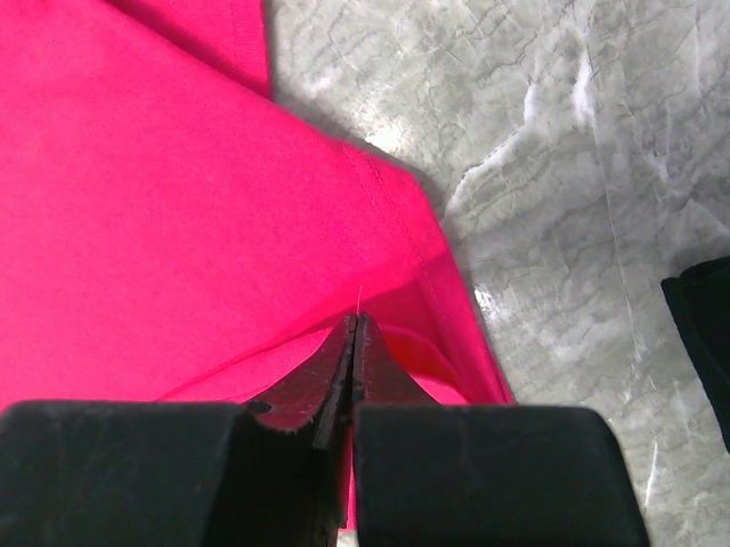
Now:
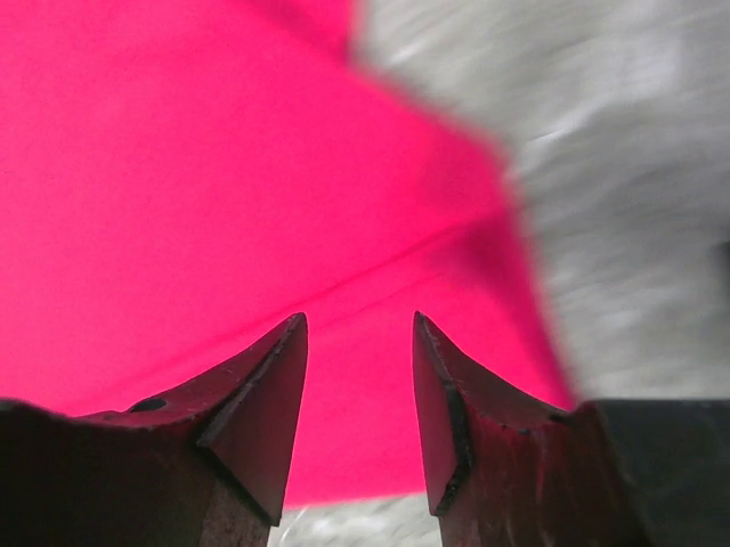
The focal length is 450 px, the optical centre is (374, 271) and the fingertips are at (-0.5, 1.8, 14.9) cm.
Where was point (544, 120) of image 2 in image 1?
[480, 148]
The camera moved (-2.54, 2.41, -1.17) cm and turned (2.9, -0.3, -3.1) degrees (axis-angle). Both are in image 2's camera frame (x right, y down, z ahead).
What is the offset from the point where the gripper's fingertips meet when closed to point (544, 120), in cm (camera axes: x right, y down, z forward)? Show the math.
Match in image 1: (480, 148)
Lens distortion: small
Corrected for the turn = (480, 148) rotated by (-2.9, 0.3, 3.1) degrees = (487, 178)
Parallax in y = 178 - 120 = 58 px
Pixels from centre = 178 - 271 = -93 px
Depth = (focal length × move down - pixels from centre × move ahead) / parallax = (450 × 2.41 - (-93) × (-1.17)) / 58 = (1084.5 - 108.81) / 58 = 975.69 / 58 = 16.8 cm
Right of the camera = (x - centre x) × depth / focal length = (544 - 374) × 16.8 / 450 = 6.3 cm
Down from the camera = (y - centre y) × depth / focal length = (120 - 271) × 16.8 / 450 = -5.6 cm
Offset = (right, down, depth) - fingertips = (6.3, -5.6, 16.8) - (-0.5, 1.8, 14.9) = (6.8, -7.4, 1.9) cm
Between the fingers? no
